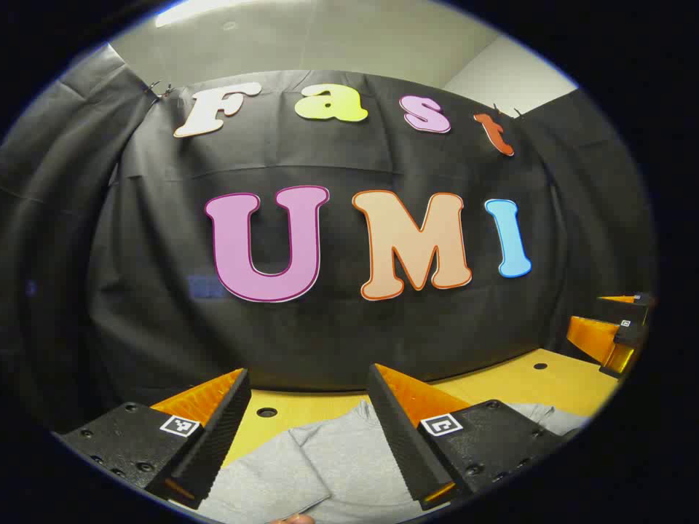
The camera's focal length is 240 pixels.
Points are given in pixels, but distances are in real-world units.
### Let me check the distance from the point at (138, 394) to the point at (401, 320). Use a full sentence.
The Euclidean distance from the point at (138, 394) to the point at (401, 320) measures 841 mm.

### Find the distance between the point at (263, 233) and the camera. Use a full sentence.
Relative to the camera, the point at (263, 233) sits at a depth of 555 mm.

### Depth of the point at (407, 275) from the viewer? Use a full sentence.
The z-distance from the camera to the point at (407, 275) is 601 mm.

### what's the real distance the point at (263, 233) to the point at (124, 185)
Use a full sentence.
A string stretched from the point at (263, 233) to the point at (124, 185) would measure 509 mm.

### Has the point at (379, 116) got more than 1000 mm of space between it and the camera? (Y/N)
N.

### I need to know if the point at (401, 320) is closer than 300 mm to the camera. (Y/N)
N.

